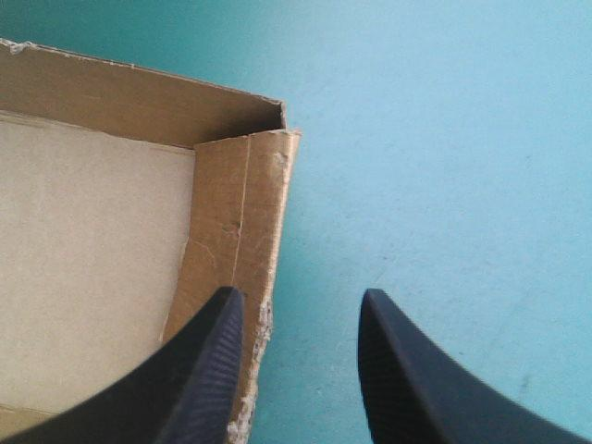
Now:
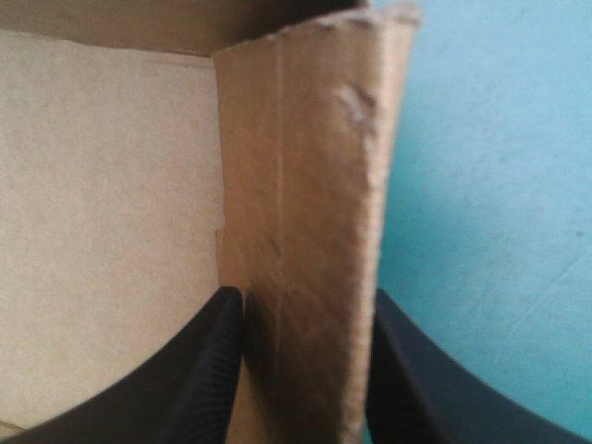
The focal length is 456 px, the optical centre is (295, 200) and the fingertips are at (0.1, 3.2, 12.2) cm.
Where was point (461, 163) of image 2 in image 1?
[326, 217]
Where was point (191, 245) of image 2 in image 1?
[164, 262]
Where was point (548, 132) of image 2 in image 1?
[370, 203]
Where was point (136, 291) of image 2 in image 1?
[121, 294]
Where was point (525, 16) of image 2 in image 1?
[358, 144]
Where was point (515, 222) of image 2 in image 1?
[353, 251]
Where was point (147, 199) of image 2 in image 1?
[139, 231]
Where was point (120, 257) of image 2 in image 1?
[114, 270]
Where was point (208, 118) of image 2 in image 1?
[186, 184]
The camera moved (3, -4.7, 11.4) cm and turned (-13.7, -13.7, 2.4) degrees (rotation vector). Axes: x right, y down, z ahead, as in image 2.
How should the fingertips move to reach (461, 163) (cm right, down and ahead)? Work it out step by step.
In image 1: (326, 217)
Lens distortion: small
Without the rotation = (326, 217) rotated by (13.7, 13.7, -2.4) degrees = (440, 101)
Disparity in y = 101 − 163 = -62 px
Pixels from centre = 101 − 200 = -99 px
Depth = (focal length × move down − pixels from centre × move ahead) / disparity = (456 × (-4.7) − (-99) × 11.4) / (-62) = (-2143.2 − (-1128.6)) / (-62) = -1014.6 / (-62) = 16.4 cm
Right of the camera = (x − centre x) × depth / focal length = (461 − 295) × 16.4 / 456 = 6.0 cm
Down from the camera = (y − centre y) × depth / focal length = (163 − 200) × 16.4 / 456 = -1.3 cm
Offset = (right, down, depth) − fingertips = (6.0, -1.3, 16.4) − (0.1, 3.2, 12.2) = (5.9, -4.5, 4.2) cm
Would the fingertips close on that exact spot? no
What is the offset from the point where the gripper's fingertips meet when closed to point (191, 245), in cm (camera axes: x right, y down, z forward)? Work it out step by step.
In image 1: (164, 262)
Lens distortion: small
Without the rotation = (164, 262) rotated by (13.7, 13.7, -2.4) degrees = (278, 155)
Disparity in y = 155 − 245 = -90 px
Pixels from centre = 155 − 200 = -45 px
Depth = (focal length × move down − pixels from centre × move ahead) / disparity = (456 × (-4.7) − (-45) × 11.4) / (-90) = (-2143.2 − (-513)) / (-90) = -1630.2 / (-90) = 18.1 cm
Right of the camera = (x − centre x) × depth / focal length = (191 − 295) × 18.1 / 456 = -4.1 cm
Down from the camera = (y − centre y) × depth / focal length = (245 − 200) × 18.1 / 456 = 1.8 cm
Offset = (right, down, depth) − fingertips = (-4.1, 1.8, 18.1) − (0.1, 3.2, 12.2) = (-4.2, -1.4, 5.9) cm
Would the fingertips close on that exact spot? no
